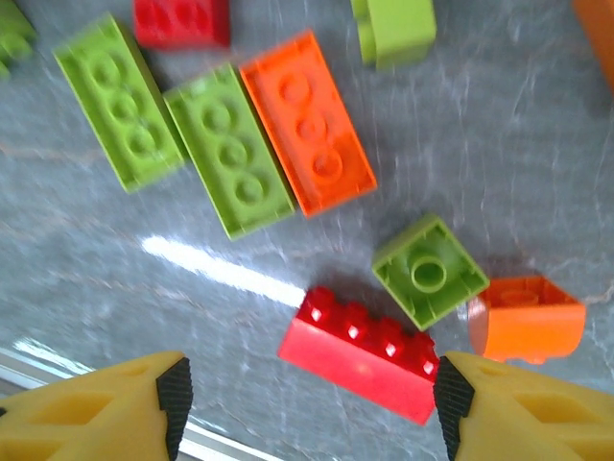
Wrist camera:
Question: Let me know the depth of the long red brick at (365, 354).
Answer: 14.1 cm.

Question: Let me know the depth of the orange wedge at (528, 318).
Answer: 13.0 cm.

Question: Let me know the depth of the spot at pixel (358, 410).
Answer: 18.1 cm.

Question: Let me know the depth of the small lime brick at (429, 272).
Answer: 14.6 cm.

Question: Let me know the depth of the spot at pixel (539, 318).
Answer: 13.0 cm.

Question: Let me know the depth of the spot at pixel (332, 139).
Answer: 14.8 cm.

